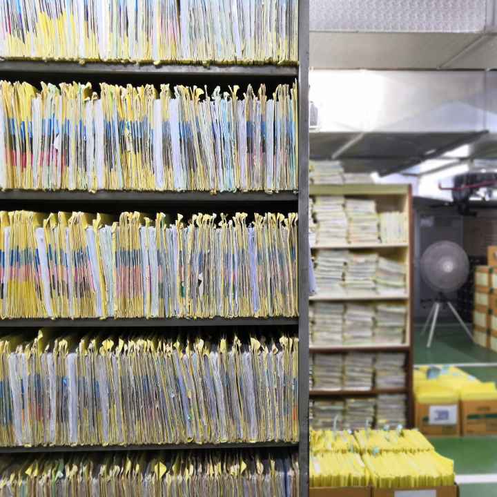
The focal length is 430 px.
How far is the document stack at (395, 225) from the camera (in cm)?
365.6
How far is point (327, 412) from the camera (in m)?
3.74
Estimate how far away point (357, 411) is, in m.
3.74
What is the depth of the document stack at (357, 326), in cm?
373.4
